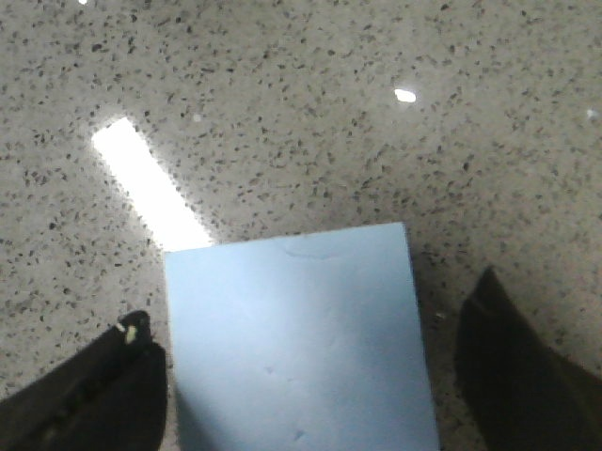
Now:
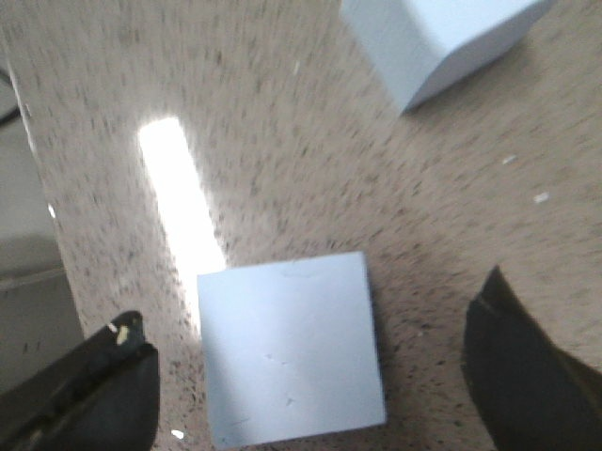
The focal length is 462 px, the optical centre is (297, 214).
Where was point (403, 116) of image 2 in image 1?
out of view
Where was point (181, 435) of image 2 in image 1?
out of view
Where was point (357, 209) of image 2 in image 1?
[61, 88]
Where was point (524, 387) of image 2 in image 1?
on the gripper
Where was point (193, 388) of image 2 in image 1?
out of view
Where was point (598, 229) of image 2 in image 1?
[365, 36]
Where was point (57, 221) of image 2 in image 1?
out of view
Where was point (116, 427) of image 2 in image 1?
on the gripper
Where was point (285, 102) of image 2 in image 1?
out of view
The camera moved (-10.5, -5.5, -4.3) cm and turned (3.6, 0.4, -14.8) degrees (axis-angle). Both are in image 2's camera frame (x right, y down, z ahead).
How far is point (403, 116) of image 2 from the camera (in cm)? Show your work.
In image 1: out of view, so can't triangulate
Estimated depth ≈ 22.7 cm
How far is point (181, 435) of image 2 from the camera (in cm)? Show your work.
In image 1: out of view, so can't triangulate
Estimated depth ≈ 20.7 cm
